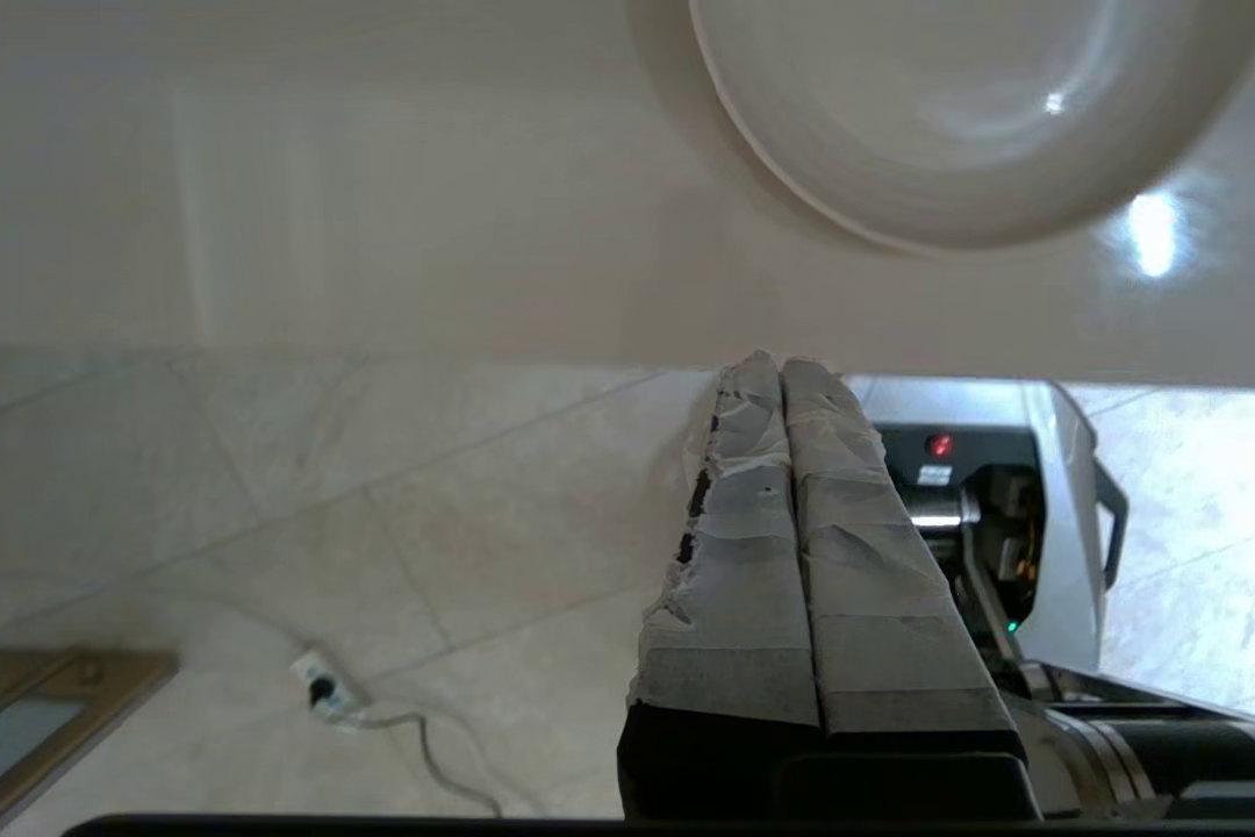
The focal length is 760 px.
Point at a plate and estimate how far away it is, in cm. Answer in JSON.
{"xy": [972, 117], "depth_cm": 28.0}
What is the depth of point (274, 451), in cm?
125.1
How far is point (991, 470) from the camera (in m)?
1.094
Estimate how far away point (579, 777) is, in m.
1.423
